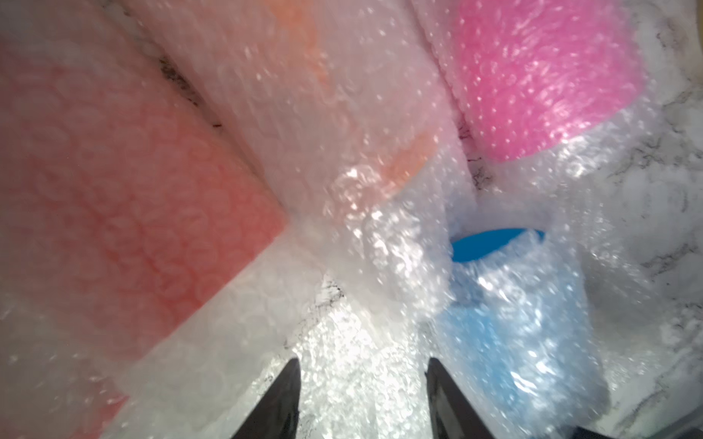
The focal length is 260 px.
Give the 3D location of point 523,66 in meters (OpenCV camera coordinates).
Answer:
(0.087, -0.072, 0.128)

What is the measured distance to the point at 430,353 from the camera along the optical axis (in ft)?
0.67

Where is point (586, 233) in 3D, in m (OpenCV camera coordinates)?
(0.226, 0.012, 0.239)

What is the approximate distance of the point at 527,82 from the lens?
0.13 meters

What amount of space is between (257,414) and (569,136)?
0.18 meters

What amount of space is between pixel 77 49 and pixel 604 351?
0.44 m

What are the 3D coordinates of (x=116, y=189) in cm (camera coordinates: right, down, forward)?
(-7.5, -0.9, 8.4)

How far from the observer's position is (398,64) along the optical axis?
0.11m

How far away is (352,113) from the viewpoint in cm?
9.8

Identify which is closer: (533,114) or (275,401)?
(275,401)

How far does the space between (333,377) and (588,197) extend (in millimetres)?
273

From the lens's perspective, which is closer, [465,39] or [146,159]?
[146,159]

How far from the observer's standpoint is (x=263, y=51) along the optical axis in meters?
0.09

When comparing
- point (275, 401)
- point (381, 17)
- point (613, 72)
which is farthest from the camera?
point (613, 72)

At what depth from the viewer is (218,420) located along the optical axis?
0.17m

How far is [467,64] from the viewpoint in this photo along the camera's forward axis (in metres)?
0.14

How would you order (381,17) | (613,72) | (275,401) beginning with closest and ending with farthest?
(275,401)
(381,17)
(613,72)

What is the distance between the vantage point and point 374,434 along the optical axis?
0.20m

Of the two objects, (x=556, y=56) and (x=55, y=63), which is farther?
(x=556, y=56)

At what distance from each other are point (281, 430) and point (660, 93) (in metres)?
0.41

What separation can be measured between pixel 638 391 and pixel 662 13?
0.38m

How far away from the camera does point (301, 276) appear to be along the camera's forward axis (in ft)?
0.56

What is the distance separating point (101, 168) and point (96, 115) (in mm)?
15
